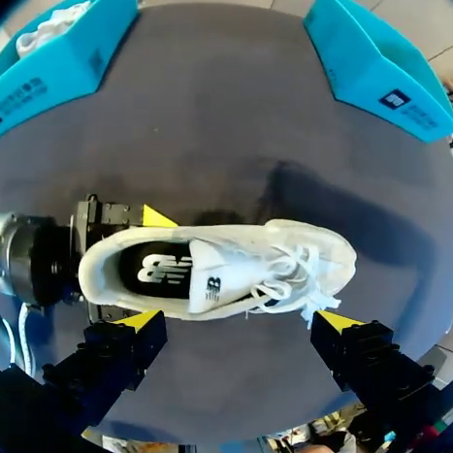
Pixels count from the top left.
In reality, the sneaker is 7.3 cm wide.
The estimated distance from the tongue at pixel [224, 275] to the sneaker at pixel [282, 266] is 5.1 cm.
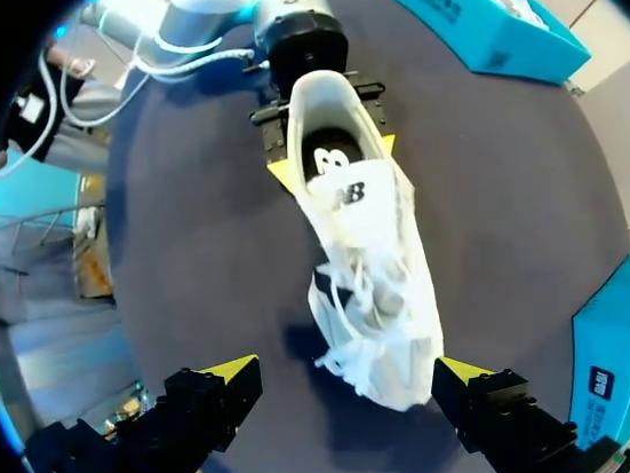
In reality, the tongue is 4.4 cm wide.
The estimated distance from the sneaker at pixel [371, 294] to the insole at pixel [327, 146] is 14.5 cm.
